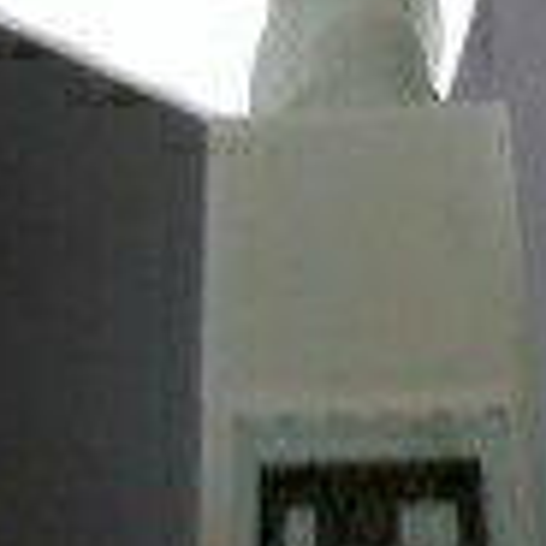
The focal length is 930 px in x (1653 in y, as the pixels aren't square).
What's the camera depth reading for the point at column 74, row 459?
32.6 centimeters
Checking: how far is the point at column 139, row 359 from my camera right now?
31.0 centimeters
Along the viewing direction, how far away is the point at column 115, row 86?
27.2 centimeters
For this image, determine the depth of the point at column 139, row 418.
32.0 centimeters
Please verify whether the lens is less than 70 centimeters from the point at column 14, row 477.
yes
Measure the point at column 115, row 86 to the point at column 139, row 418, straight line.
7.5 centimeters
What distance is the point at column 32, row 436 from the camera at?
32.3 centimeters
